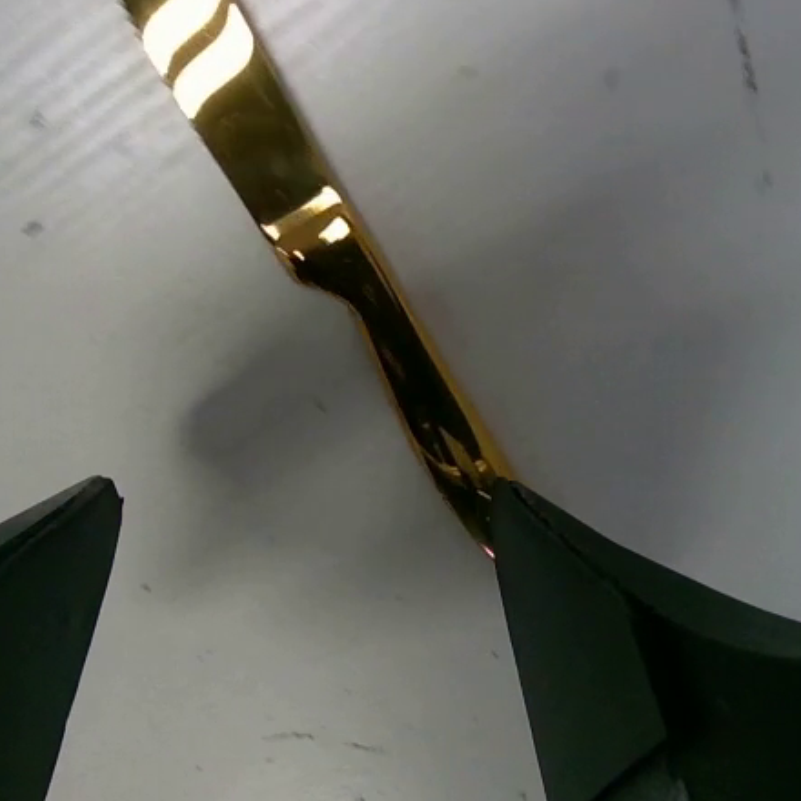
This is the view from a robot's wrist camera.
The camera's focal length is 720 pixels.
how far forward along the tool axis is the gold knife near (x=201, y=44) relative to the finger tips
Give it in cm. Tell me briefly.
Still 5.9 cm.
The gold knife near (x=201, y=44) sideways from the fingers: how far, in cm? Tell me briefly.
I'd say 1.9 cm to the left.
